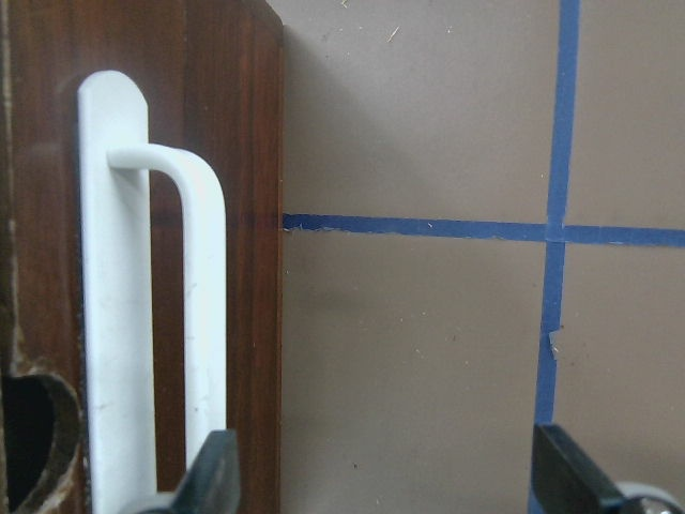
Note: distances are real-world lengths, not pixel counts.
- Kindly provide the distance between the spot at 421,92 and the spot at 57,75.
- Around 199 millimeters.
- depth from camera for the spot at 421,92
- Around 285 millimeters.
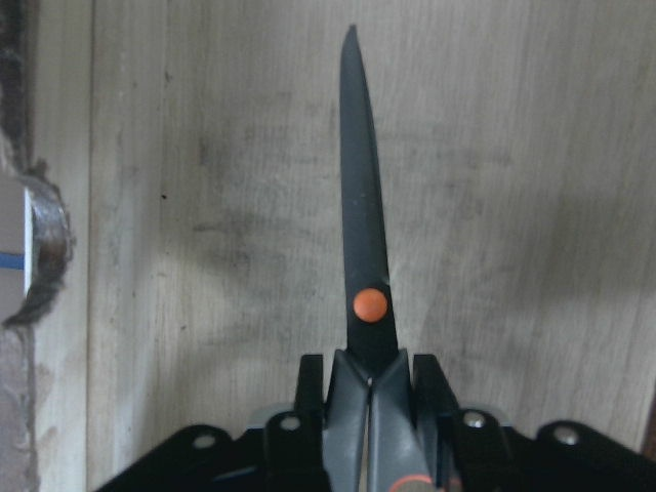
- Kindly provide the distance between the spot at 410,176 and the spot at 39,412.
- Around 144 millimeters.
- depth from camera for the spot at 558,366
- Around 200 millimeters.
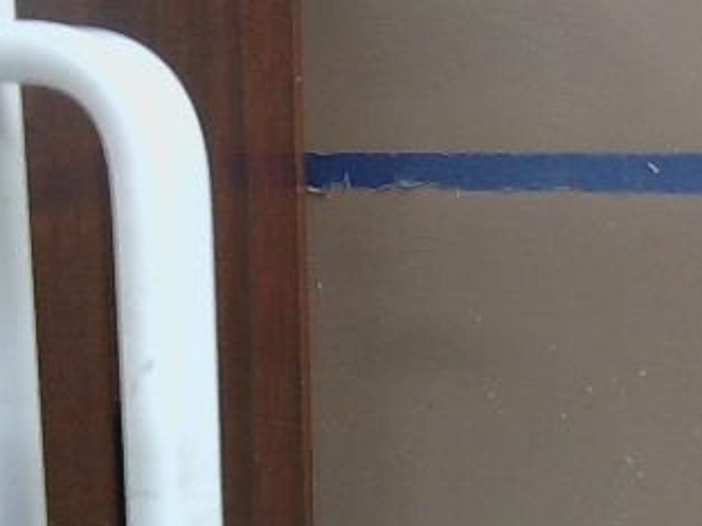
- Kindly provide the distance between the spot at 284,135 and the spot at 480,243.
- Around 59 millimeters.
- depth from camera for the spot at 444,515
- Around 290 millimeters.
